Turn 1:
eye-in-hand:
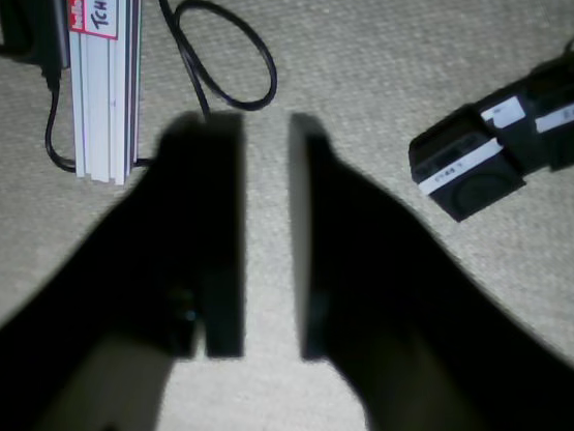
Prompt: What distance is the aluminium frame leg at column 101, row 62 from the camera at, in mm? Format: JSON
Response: {"result_mm": 586}

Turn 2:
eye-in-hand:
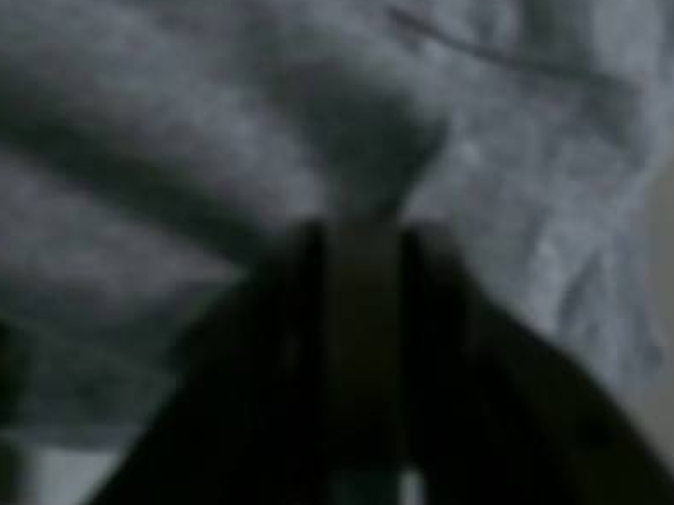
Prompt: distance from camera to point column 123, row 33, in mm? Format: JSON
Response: {"result_mm": 143}

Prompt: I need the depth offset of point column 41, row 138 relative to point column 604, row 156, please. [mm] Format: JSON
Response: {"result_mm": -29}

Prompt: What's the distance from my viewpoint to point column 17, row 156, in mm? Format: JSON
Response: {"result_mm": 143}

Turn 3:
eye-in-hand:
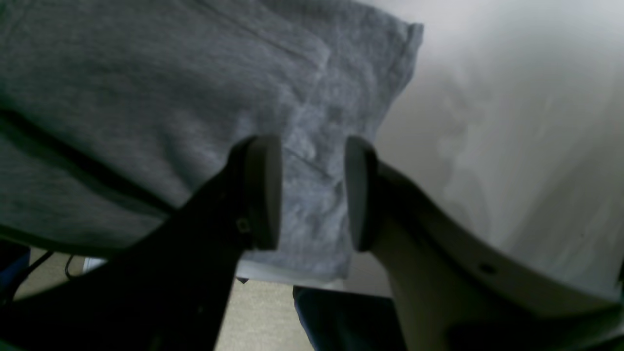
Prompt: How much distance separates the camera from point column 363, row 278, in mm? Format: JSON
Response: {"result_mm": 252}

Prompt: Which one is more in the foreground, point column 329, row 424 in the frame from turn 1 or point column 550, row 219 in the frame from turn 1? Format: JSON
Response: {"result": "point column 550, row 219 in the frame from turn 1"}

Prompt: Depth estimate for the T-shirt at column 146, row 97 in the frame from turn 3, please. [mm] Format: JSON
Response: {"result_mm": 159}

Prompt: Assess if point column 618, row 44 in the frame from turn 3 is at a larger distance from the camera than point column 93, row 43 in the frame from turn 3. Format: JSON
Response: {"result": true}

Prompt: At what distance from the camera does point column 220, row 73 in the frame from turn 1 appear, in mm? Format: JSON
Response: {"result_mm": 656}

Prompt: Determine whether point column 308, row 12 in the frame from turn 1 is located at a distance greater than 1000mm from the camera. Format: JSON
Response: {"result": false}

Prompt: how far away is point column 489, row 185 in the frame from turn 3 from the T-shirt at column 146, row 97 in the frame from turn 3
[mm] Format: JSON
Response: {"result_mm": 319}

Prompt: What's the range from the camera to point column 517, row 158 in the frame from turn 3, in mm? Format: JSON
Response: {"result_mm": 291}

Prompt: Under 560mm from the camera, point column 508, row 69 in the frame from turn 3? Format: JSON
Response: {"result": true}

